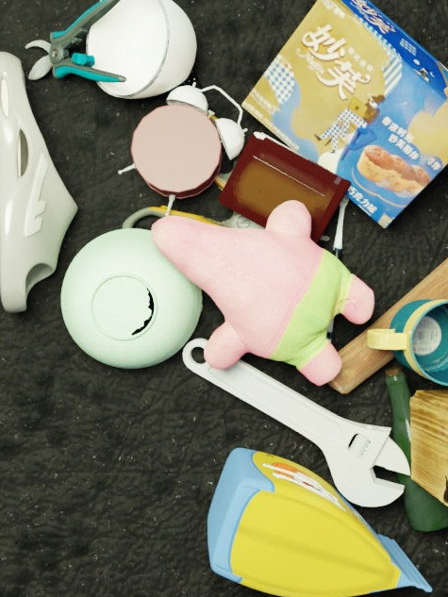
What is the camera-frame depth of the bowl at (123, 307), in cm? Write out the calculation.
Opposite edges: (61, 298), (202, 298)
Physical size parallel to the image plane ~ 14.6 cm
Size in pixels = 202 - 61 = 141 px
Focal length ~ 870 px
Depth = focal length * physical size / size in pixels = 870 * 14.6 / 141 = 90.1 cm
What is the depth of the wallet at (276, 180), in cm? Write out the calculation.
Opposite edges: (234, 165), (331, 218)
Physical size parallel to the image plane ~ 11.7 cm
Size in pixels = sqrt((331 - 234)**2 + (218 - 165)**2) = 111 px
Depth = focal length * physical size / size in pixels = 870 * 11.7 / 111 = 91.7 cm
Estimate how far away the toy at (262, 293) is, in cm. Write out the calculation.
Opposite edges: (152, 225), (337, 374)
Physical size parallel to the image plane ~ 23.9 cm
Size in pixels = sqrt((337 - 152)**2 + (374 - 225)**2) = 238 px
Depth = focal length * physical size / size in pixels = 870 * 23.9 / 238 = 87.4 cm
